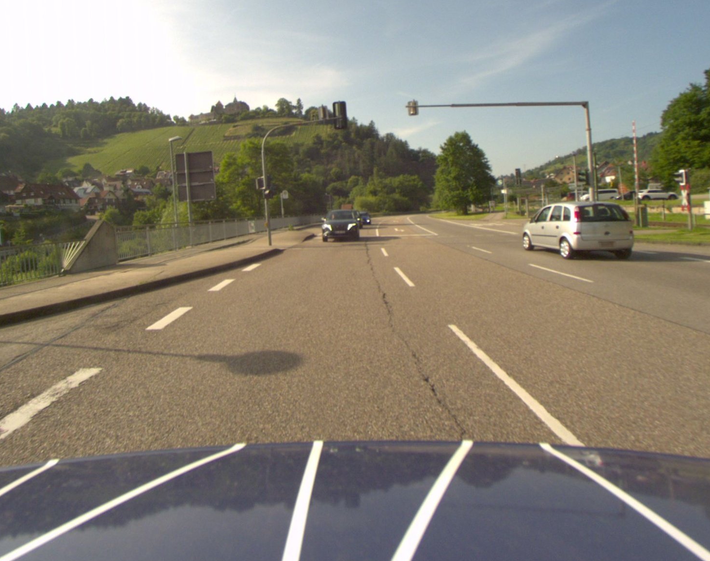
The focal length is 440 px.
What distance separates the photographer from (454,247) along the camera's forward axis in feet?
52.5

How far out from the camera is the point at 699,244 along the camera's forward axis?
15.7 meters

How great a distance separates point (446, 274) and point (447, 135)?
74.4m

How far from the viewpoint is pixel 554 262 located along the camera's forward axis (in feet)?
38.7

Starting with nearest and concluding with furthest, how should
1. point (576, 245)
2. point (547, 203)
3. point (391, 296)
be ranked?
point (391, 296)
point (576, 245)
point (547, 203)

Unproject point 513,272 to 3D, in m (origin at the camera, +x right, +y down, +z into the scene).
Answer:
(3.50, -0.22, 10.30)

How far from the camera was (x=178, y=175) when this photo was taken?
66.4 feet

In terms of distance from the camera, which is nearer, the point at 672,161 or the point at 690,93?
the point at 672,161

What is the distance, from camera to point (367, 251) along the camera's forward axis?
52.1ft

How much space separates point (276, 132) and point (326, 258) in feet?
27.4

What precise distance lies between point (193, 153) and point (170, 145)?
180 cm

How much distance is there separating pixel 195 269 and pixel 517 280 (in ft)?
27.4

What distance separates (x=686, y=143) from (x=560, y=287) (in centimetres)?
8603

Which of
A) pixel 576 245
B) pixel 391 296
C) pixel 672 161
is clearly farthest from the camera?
pixel 672 161

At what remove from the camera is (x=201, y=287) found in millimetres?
10261

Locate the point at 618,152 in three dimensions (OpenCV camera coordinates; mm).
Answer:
(44795, -22298, 77684)

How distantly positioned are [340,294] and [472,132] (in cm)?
7791

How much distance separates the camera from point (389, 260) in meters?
12.9

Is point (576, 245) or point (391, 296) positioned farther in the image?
point (576, 245)

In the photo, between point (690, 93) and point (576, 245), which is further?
point (690, 93)

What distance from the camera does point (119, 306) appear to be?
837 cm

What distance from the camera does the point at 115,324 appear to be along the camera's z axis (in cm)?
700

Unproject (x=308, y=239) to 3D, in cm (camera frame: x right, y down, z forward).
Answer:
(-278, -240, 2514)
